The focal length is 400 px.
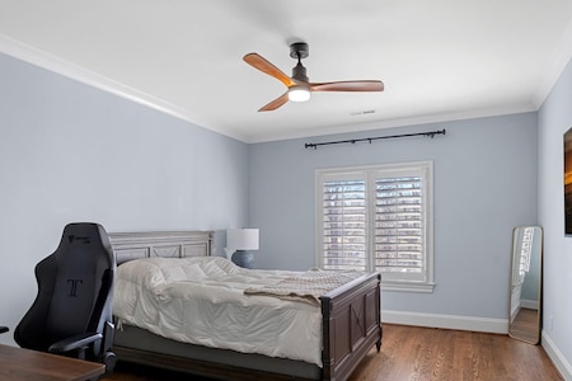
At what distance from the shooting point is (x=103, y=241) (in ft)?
7.24

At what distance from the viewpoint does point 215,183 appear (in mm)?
5379

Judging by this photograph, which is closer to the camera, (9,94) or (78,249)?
(78,249)

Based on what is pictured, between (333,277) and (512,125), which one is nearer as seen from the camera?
(333,277)

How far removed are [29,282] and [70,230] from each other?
3.93 feet

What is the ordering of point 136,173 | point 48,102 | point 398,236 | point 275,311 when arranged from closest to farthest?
point 275,311, point 48,102, point 136,173, point 398,236

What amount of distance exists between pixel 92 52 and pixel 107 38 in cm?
33

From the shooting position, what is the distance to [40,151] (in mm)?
3215

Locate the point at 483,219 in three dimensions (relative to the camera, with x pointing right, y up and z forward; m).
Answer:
(2.35, -0.35, 4.75)

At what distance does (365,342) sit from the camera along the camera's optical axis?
3460 mm

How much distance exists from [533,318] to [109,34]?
15.9ft

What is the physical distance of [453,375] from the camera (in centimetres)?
330

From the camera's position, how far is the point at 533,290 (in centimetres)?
426

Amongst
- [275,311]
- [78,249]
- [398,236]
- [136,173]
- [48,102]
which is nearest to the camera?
[78,249]

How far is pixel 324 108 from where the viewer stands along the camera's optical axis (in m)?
4.71

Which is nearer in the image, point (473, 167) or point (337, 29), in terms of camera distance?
point (337, 29)

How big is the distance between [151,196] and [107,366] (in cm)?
248

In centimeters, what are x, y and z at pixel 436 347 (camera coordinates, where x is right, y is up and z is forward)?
(157, -164, 408)

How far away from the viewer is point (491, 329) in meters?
4.60

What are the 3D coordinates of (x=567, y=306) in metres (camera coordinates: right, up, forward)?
(2.26, -0.94, 3.18)

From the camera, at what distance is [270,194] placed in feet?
19.6

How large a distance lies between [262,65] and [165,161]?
2.29m

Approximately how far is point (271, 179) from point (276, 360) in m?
3.51
